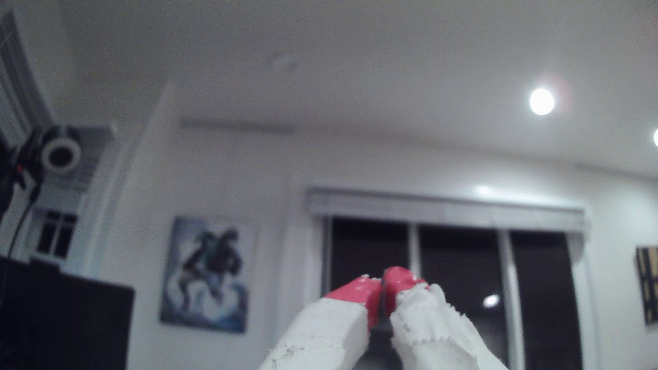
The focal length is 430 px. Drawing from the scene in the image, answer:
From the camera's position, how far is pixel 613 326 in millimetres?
1263

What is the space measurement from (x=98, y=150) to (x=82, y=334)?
2.987ft

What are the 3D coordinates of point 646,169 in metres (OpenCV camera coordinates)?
(1.479, -0.121, 1.554)

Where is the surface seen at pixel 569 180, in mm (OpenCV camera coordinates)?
(952, -56, 1575)

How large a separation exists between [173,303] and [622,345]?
5.494ft

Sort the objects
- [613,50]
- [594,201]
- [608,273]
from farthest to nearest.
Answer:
[594,201]
[608,273]
[613,50]

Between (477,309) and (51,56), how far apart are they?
5.737 feet

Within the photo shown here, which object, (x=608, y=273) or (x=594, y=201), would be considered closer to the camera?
(x=608, y=273)

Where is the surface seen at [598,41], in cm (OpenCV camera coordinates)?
(81.3, -49.2, 103.2)

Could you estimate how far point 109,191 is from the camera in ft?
3.774

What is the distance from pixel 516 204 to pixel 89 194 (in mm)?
1497

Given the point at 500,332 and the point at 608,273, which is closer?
the point at 500,332

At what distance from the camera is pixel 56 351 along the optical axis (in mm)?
507

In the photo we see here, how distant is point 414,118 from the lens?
1450mm

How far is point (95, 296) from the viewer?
1.906 feet

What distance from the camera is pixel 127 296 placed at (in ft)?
1.954

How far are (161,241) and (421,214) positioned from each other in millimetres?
874

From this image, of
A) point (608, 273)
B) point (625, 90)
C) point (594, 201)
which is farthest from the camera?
point (594, 201)

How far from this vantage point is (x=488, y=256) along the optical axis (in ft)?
4.603

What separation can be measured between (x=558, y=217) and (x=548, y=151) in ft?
0.903

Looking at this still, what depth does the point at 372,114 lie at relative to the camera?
56.96 inches

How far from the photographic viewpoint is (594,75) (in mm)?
1159

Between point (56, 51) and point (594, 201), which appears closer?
point (56, 51)
